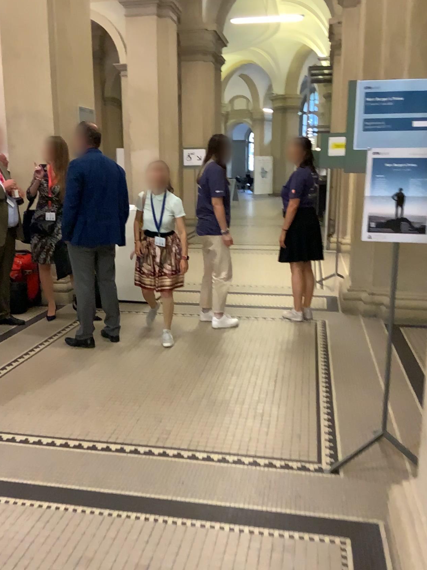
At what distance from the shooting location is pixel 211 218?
4743mm

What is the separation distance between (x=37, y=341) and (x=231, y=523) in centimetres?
279

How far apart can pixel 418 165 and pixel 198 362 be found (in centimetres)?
226

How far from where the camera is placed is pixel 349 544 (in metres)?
2.15

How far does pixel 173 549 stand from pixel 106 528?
0.30m

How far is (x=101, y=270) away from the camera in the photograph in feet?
14.7

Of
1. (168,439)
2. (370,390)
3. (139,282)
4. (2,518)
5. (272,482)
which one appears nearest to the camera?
(2,518)

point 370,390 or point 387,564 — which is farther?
point 370,390

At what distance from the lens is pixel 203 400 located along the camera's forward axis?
343cm

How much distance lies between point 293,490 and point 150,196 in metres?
2.72

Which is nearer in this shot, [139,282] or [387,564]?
[387,564]

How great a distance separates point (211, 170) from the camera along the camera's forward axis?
4.66 metres

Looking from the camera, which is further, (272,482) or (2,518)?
(272,482)

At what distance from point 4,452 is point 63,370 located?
114 cm

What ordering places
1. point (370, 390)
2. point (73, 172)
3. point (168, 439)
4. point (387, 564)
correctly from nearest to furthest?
1. point (387, 564)
2. point (168, 439)
3. point (370, 390)
4. point (73, 172)

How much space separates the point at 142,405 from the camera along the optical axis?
3.36 meters

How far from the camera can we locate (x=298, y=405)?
3.36 m

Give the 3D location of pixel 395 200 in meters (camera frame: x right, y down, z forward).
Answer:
(0.82, -0.38, 2.46)

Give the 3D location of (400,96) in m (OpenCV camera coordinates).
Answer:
(0.82, -0.82, 2.37)

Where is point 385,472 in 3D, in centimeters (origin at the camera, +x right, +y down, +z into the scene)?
(82, 89, 264)

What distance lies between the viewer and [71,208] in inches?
164

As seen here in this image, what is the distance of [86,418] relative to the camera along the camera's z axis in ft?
10.4

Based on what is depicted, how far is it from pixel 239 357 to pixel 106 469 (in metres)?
1.74
